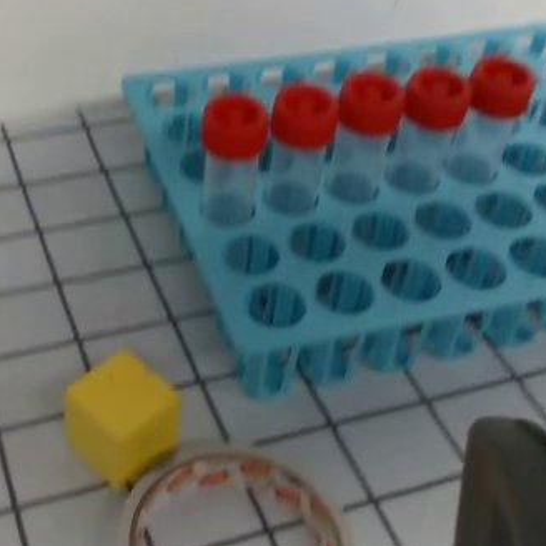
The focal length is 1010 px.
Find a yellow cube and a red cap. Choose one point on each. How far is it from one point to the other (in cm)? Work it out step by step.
Yellow cube: pixel (124, 410), depth ≈ 42.5 cm
Red cap: pixel (233, 119), depth ≈ 45.7 cm
Offset in the image plane ≈ 13.5 cm
Depth offset = 45.7 - 42.5 = 3.2 cm
Distance = √(offset in the image plane² + depth offset²) = √(13.5² + 3.2²) = 13.9 cm
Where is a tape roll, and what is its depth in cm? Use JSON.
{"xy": [200, 468], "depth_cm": 43.6}
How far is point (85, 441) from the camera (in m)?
0.442
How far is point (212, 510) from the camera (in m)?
0.436
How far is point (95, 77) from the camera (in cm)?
63.1
